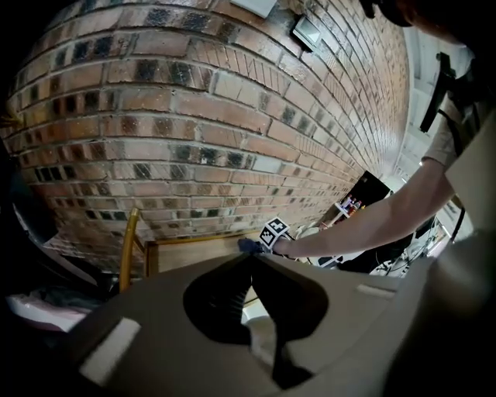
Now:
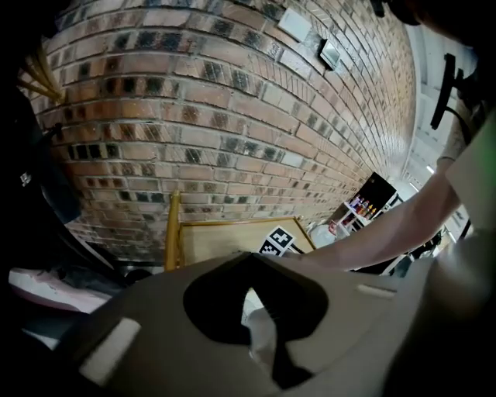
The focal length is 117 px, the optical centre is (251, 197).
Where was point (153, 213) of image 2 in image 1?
[120, 230]
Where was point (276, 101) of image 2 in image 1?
[234, 93]
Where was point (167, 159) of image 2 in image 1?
[117, 177]
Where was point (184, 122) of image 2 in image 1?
[125, 136]
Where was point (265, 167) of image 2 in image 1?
[233, 176]
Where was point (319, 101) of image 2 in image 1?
[296, 91]
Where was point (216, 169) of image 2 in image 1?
[172, 183]
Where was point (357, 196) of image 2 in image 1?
[349, 196]
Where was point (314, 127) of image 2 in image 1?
[291, 124]
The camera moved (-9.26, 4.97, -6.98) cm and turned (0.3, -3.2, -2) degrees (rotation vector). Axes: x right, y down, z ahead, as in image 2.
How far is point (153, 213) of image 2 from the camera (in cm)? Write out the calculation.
Match in image 1: (120, 230)
Lens distortion: too large to triangulate
Estimated depth ≈ 41.0 cm
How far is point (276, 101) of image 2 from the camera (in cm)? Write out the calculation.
Match in image 1: (234, 93)
Lens distortion: too large to triangulate
Estimated depth ≈ 28.7 cm
